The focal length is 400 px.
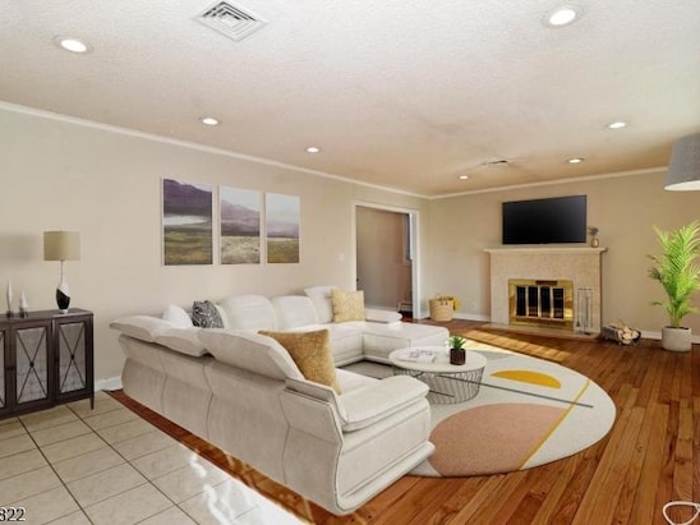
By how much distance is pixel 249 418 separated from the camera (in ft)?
7.95

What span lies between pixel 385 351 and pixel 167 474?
263cm

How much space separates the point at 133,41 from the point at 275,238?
3.29m

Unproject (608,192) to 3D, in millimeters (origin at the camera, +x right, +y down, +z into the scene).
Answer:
(4222, -1144, 6381)

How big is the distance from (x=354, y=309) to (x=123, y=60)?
3.72 metres

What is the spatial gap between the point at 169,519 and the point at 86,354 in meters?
2.09

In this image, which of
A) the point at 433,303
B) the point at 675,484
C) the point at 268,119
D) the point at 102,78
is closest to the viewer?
the point at 675,484

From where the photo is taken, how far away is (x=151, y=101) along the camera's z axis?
3434mm

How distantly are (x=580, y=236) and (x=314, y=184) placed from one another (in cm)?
453

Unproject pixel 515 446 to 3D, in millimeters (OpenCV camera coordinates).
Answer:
(1133, 1257, 2699)

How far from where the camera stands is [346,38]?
2.40 meters

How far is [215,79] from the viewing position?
299 cm

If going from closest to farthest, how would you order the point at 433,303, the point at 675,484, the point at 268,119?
1. the point at 675,484
2. the point at 268,119
3. the point at 433,303

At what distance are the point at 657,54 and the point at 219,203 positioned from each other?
173 inches

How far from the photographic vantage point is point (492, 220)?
772 cm

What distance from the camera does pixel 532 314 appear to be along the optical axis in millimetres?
7129

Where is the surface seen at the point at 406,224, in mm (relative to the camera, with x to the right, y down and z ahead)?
(1272, -848, 8855)

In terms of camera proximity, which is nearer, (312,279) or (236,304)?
(236,304)

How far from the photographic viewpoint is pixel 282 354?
210cm

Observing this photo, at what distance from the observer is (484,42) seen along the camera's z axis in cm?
242

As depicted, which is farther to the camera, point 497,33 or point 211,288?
point 211,288

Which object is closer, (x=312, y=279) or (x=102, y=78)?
(x=102, y=78)

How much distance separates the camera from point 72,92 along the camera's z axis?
329 centimetres
